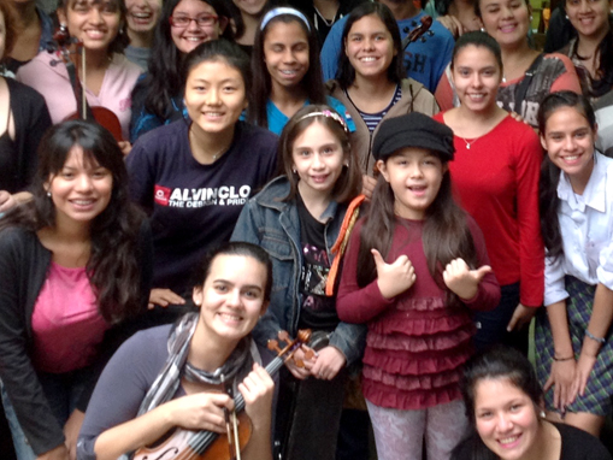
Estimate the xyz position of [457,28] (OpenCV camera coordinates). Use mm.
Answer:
(525, -708, 4147)

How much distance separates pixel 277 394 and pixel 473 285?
546 mm

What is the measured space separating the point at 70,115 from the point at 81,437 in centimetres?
116

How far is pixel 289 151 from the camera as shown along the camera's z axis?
3.07m

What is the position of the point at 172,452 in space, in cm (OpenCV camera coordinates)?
(-27, 46, 256)

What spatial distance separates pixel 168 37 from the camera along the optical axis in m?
3.69

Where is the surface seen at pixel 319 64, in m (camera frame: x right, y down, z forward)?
(0.04, -0.48, 3.50)

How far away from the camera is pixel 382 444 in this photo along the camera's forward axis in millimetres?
2995

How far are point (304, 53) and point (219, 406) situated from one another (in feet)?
4.15

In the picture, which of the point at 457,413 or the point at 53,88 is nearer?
the point at 457,413

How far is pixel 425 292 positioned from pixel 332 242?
279 mm

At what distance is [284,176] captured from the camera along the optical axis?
3102mm

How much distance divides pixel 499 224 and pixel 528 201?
103 mm

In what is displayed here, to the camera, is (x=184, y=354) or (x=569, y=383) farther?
(x=569, y=383)

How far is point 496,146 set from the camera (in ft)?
10.5

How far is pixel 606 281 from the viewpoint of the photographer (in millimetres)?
3098

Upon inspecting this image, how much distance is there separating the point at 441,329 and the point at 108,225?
823 millimetres

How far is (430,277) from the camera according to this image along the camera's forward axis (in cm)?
291

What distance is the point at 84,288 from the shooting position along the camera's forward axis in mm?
2857

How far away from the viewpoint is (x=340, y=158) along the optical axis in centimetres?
303

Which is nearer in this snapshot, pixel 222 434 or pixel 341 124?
pixel 222 434
